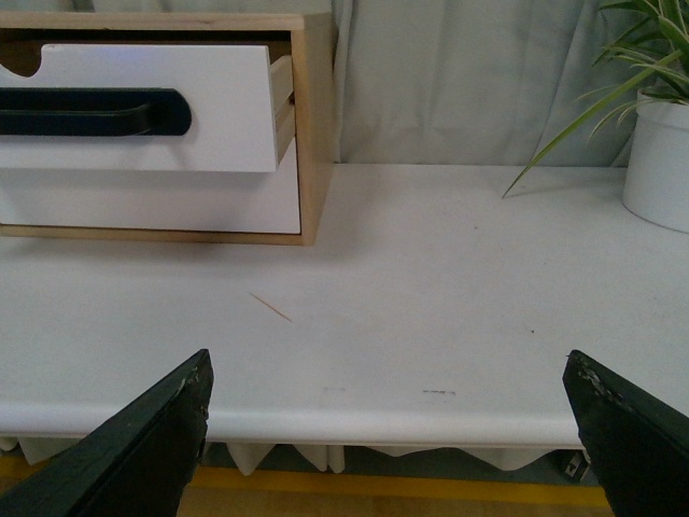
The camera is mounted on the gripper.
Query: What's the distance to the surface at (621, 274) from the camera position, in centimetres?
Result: 40.2 centimeters
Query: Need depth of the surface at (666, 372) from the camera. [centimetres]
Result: 29.4 centimeters
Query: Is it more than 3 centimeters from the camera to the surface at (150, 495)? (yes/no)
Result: yes
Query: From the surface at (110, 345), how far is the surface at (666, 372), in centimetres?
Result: 40.0 centimeters
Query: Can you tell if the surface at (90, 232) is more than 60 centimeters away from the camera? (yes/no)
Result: no
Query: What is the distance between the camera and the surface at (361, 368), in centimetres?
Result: 29.8 centimeters
